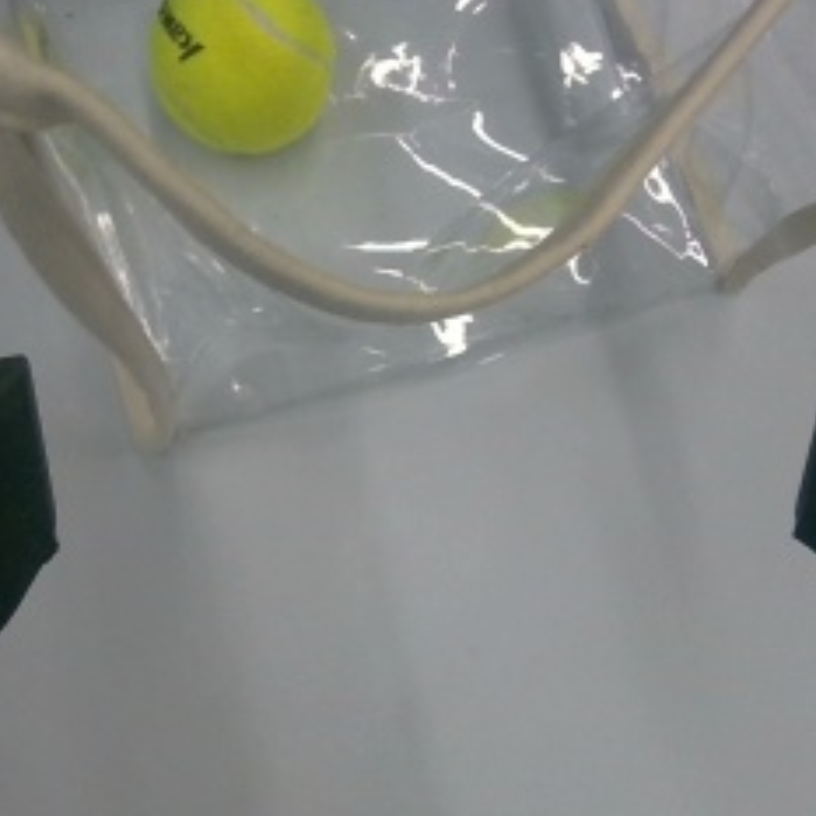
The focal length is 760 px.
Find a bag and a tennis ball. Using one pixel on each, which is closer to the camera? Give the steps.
Bag: pixel (600, 138), depth ≈ 32.0 cm
Tennis ball: pixel (239, 40), depth ≈ 25.6 cm
Comparison: 25.6 < 32.0
Answer: tennis ball
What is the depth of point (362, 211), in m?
0.312
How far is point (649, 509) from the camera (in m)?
0.294
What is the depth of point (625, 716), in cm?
28.0
